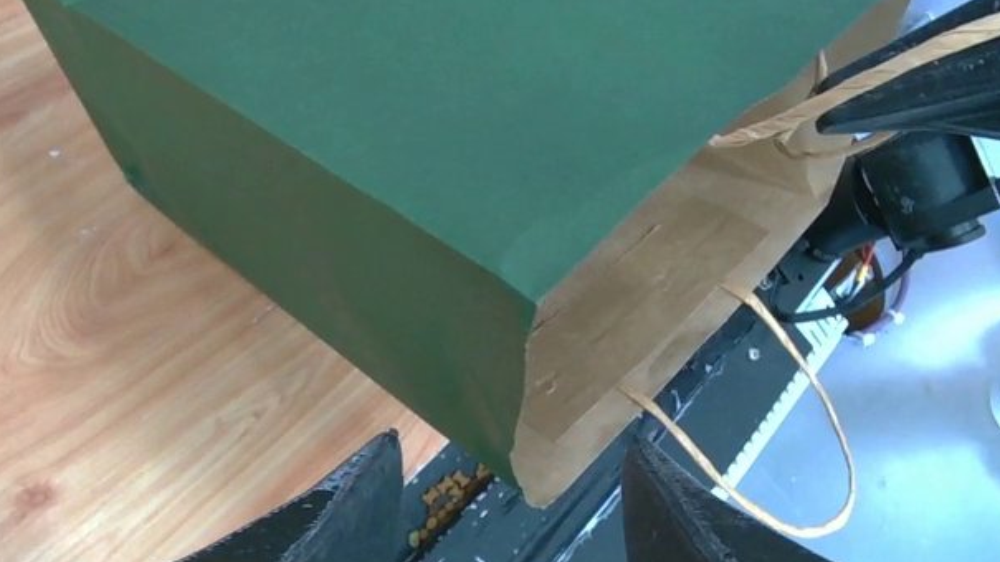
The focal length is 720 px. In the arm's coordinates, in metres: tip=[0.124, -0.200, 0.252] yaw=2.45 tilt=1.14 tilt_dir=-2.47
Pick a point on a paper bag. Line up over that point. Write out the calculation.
Paper bag: at (415, 129)
Spot straight below the gripper: (309, 482)
Gap right in the picture ≈ -0.016 m, ignoring height (the point only appears right of the landing spot because of the viewpoint)
Gap up in the picture ≈ 0.084 m
Picture right, in the arm's axes = (cos(yaw), sin(yaw)) = (cos(2.45), sin(2.45)) = (-0.770, 0.638)
Picture up, in the arm's axes = (-sin(yaw), cos(yaw)) = (-0.638, -0.770)
Move = gap right * picture right + gap up * picture up = -0.016 * (-0.770, 0.638) + 0.084 * (-0.638, -0.770) = (-0.041, -0.075) m
Target = tip + move = (0.124, -0.200) + (-0.041, -0.075) = (0.083, -0.275) m
Length of the move = sqrt((-0.041)^2 + (-0.075)^2) = 0.085 m
Lined up before moving (within 0.02 m)? 0.085 >= 0.02, so no
